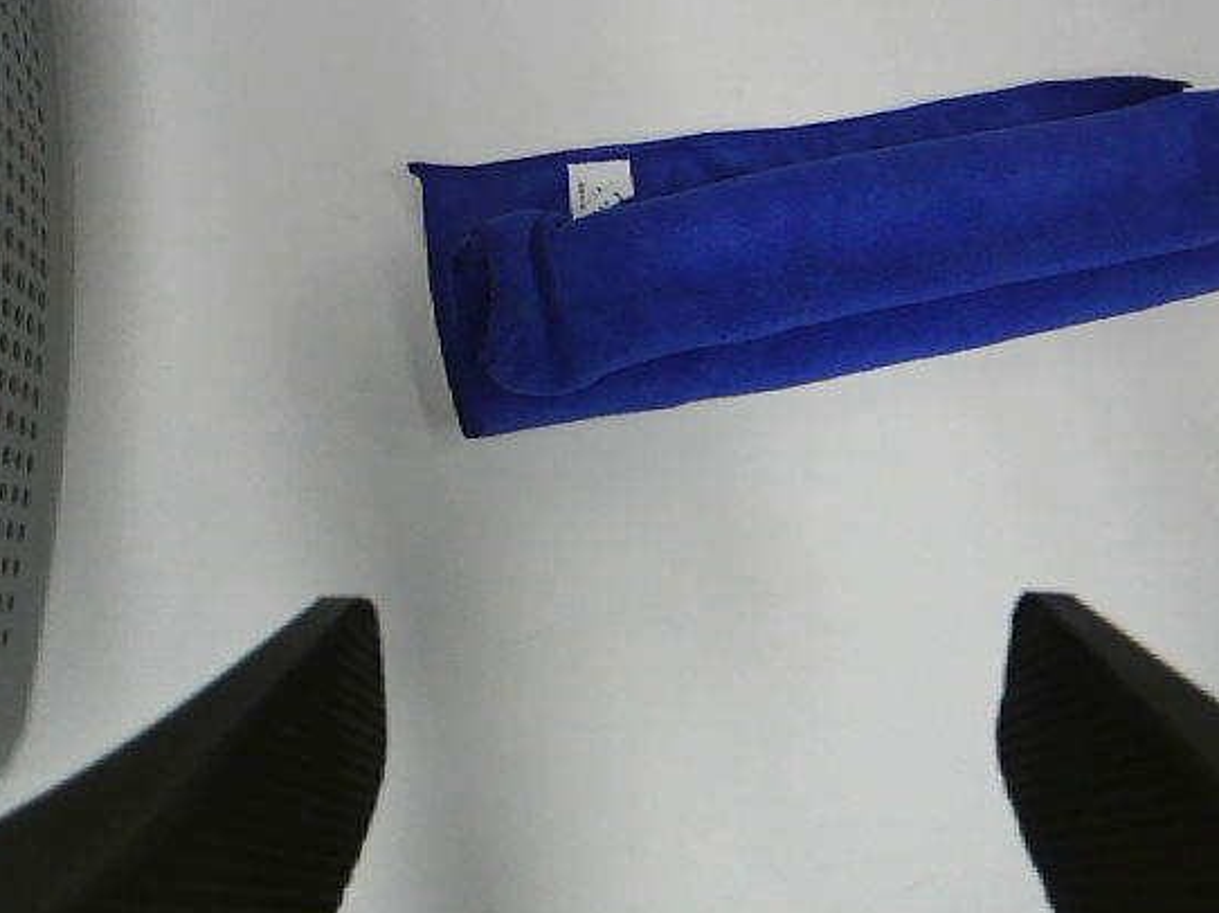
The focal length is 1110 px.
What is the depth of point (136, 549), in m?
0.373
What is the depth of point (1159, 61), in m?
0.501
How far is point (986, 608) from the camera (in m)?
0.436
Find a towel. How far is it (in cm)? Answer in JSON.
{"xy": [664, 273], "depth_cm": 39.0}
